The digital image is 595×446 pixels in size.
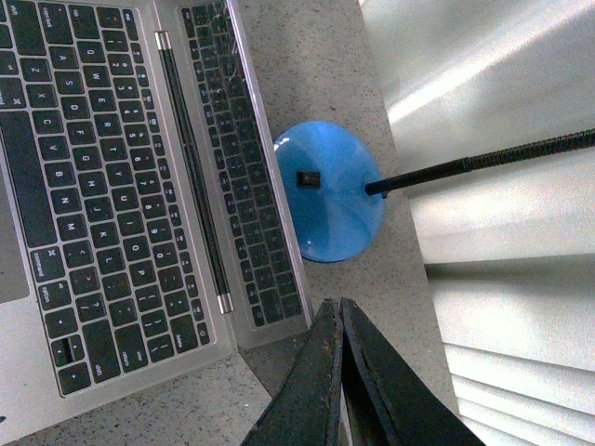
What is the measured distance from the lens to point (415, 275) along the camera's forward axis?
1.322 ft

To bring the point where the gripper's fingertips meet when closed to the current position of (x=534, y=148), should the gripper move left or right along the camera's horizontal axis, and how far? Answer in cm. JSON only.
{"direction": "right", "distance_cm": 13.5}

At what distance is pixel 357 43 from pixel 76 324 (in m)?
0.382

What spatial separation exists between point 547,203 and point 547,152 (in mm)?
85

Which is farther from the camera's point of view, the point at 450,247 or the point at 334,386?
the point at 450,247

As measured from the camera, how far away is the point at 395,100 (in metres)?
0.415

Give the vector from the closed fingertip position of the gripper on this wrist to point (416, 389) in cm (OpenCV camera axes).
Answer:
(1.3, 0.7, -3.4)

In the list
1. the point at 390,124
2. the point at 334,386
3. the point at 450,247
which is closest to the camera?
the point at 334,386

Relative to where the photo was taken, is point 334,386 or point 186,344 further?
point 186,344

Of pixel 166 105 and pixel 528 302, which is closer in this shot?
pixel 166 105

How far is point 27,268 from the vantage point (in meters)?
0.235

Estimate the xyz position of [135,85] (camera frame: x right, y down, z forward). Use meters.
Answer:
(-0.125, -0.109, 0.282)

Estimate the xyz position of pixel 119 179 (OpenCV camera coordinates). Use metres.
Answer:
(-0.129, -0.035, 0.267)

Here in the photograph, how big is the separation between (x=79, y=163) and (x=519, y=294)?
0.376 m

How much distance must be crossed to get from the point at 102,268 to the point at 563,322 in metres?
0.353

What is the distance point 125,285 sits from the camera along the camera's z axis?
0.259 metres

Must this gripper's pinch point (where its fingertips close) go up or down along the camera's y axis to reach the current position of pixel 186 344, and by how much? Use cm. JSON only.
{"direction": "down", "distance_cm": 6.4}

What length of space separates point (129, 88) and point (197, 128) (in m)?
0.057

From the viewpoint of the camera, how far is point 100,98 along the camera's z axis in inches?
10.59

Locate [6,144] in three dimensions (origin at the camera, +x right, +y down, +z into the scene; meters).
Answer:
(-0.190, -0.054, 0.239)

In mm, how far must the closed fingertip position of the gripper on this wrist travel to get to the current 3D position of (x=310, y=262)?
242

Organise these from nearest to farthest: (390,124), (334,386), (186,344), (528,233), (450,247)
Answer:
(334,386)
(186,344)
(528,233)
(450,247)
(390,124)

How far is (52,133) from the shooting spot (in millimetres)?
252

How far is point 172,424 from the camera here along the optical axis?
0.268 meters

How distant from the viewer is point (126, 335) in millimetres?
256

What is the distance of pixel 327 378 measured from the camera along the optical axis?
6.9 cm

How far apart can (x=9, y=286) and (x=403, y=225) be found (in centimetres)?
34.7
